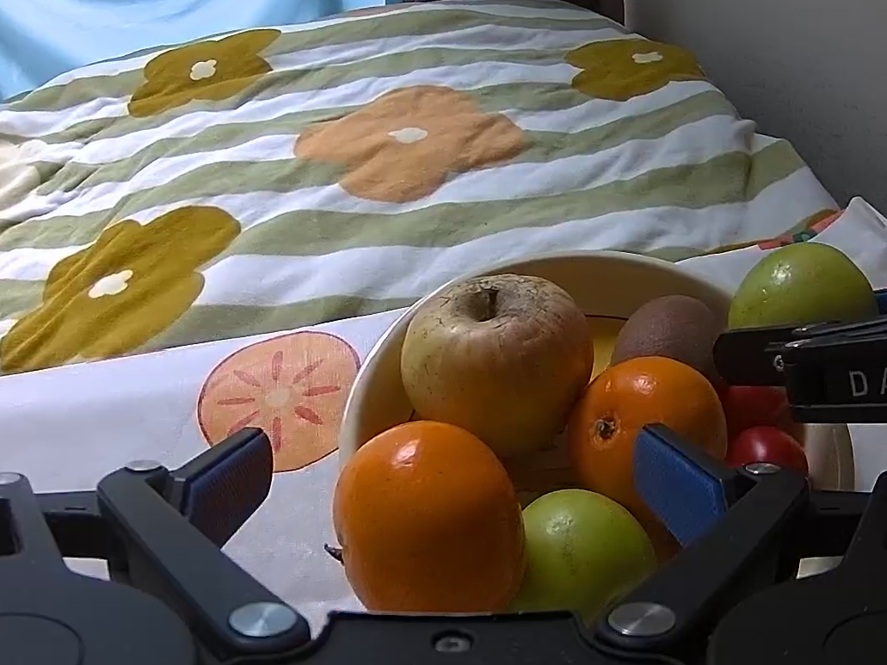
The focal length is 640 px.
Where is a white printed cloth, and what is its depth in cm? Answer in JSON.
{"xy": [60, 425], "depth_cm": 27.5}
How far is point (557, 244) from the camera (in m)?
0.64
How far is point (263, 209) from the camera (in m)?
0.70
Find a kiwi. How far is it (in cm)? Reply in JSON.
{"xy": [667, 330], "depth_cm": 25.3}
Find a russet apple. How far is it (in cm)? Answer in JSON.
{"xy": [499, 360], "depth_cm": 21.8}
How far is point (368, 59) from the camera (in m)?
0.98
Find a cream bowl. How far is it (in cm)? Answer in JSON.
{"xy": [378, 373], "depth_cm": 25.3}
